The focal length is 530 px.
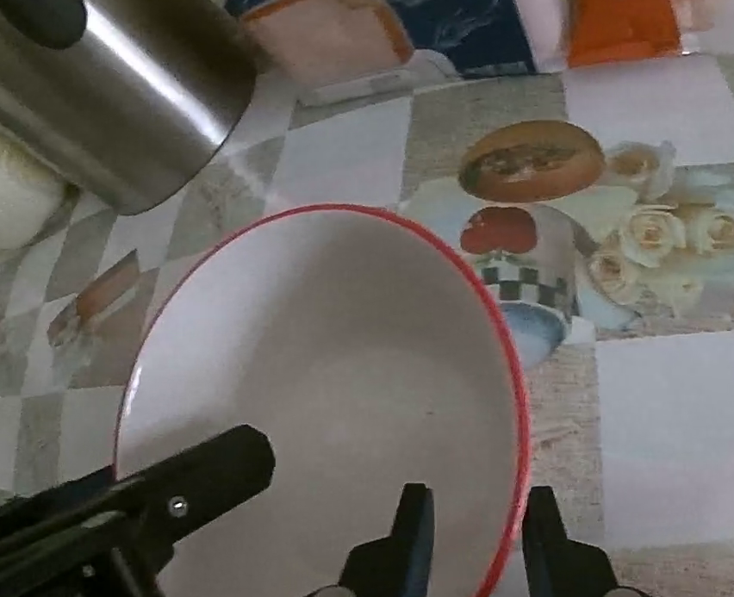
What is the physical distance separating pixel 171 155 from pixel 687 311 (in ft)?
0.845

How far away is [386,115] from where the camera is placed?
0.751ft

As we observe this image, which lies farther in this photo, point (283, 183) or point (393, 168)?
point (283, 183)

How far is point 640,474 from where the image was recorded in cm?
12.7

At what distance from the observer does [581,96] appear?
18.7 cm

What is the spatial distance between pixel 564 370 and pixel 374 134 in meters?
0.134

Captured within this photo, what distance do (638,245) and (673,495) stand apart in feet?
0.262

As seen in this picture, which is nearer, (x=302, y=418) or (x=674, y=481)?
(x=674, y=481)

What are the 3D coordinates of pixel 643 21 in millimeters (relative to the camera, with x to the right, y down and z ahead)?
(99, -112, 164)

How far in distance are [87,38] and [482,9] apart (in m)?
0.181

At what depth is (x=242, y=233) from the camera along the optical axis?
0.462ft

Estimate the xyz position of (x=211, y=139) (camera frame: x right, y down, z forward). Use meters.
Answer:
(-0.089, -0.089, 0.279)

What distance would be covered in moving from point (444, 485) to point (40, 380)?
0.271 metres

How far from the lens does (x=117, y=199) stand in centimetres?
29.2

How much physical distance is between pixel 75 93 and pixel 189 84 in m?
0.063

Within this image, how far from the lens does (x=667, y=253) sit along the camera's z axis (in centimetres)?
14.8

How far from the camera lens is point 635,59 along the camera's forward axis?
0.176 metres

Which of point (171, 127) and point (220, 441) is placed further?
point (171, 127)

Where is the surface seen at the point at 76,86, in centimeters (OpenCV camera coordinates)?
(-15.0, -10.8, 22.2)

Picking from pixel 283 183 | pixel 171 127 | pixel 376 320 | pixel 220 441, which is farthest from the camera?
pixel 171 127

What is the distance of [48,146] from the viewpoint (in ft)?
0.820

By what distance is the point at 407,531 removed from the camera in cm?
9.2

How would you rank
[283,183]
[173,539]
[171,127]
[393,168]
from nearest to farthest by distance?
[173,539] < [393,168] < [283,183] < [171,127]
